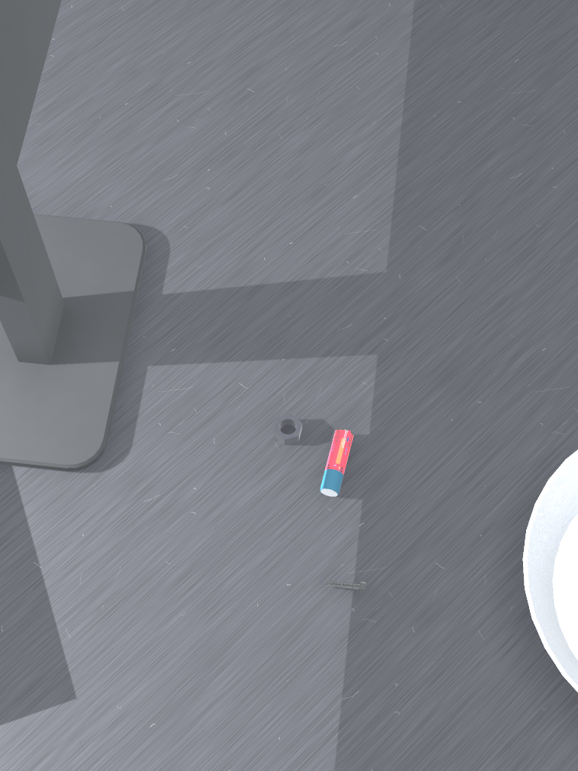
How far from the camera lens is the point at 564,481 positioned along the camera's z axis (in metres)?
0.89

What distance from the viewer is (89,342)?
0.98 meters

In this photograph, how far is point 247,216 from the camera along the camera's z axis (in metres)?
1.04

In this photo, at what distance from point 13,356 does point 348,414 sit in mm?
262

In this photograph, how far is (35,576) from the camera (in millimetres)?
903

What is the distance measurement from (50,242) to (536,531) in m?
0.45

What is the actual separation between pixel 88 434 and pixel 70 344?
80 mm

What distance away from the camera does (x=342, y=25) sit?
1.13m

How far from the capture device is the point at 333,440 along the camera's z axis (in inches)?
36.91

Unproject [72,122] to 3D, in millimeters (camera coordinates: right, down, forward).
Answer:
(-187, -227, 1088)

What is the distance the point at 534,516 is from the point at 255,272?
0.30 m

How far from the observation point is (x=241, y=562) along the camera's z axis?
90.6 cm

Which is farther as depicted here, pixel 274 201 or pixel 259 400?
pixel 274 201

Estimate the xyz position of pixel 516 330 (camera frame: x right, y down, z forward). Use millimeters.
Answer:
(179, -43, 988)

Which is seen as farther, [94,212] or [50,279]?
[94,212]

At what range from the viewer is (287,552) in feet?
2.98

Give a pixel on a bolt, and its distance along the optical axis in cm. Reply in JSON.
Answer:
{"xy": [348, 585], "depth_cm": 89.1}

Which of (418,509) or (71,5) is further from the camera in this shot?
(71,5)
